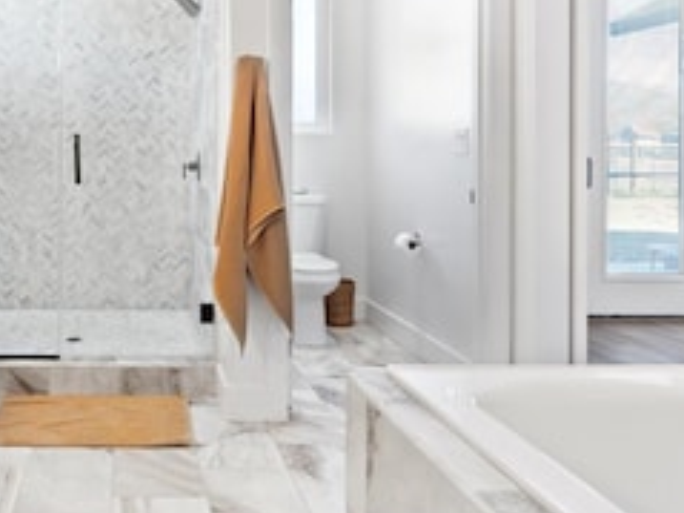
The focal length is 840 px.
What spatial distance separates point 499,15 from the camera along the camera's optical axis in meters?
3.30

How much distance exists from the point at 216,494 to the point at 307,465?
1.28 feet

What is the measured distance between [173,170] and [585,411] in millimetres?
3116

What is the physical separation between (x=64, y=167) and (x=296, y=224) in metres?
1.28

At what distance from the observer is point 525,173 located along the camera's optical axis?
331cm

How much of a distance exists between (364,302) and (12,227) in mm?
2004

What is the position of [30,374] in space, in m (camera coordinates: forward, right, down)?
(3.33, -1.28, 0.49)

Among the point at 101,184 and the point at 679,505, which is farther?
the point at 101,184

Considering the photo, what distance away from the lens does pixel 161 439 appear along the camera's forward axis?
2.95m

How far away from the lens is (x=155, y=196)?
15.0ft

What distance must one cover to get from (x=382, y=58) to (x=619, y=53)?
1.58 metres

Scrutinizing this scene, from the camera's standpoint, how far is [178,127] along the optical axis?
4.60 m

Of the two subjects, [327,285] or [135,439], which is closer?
[135,439]

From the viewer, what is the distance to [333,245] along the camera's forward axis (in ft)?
16.3

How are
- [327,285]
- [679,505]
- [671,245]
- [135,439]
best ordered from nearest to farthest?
[679,505] → [135,439] → [327,285] → [671,245]

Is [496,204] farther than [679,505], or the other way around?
[496,204]

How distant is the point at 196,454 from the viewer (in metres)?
2.88

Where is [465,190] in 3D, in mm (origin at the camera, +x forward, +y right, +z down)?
(3765, 479, -291)

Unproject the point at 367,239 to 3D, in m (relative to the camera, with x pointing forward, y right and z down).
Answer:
(4.96, 0.11, -0.11)

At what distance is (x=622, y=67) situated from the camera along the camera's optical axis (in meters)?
5.43

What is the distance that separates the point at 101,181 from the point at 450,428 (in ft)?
10.9

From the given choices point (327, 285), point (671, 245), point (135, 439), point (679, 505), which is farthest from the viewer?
point (671, 245)

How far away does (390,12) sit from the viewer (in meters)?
4.49
